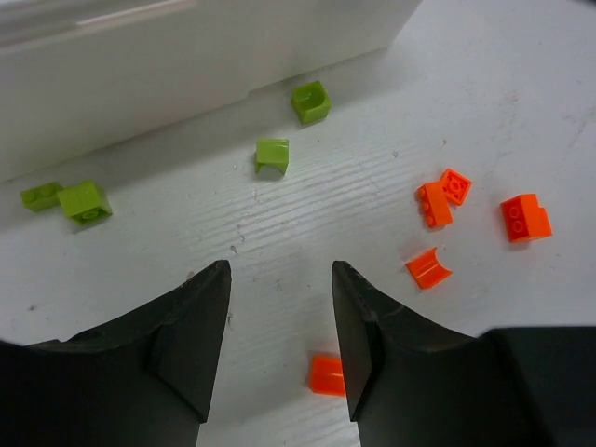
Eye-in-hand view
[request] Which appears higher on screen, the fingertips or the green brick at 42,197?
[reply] In the photo, the green brick at 42,197 appears higher than the fingertips.
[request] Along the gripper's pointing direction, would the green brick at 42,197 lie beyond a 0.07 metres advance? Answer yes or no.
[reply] No
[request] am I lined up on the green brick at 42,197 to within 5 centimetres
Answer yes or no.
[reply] No
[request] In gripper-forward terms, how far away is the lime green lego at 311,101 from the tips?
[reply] Still 9.5 centimetres.
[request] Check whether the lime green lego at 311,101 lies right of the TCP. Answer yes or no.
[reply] Yes
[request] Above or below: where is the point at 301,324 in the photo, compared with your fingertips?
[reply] In the photo, the point at 301,324 is below the fingertips.
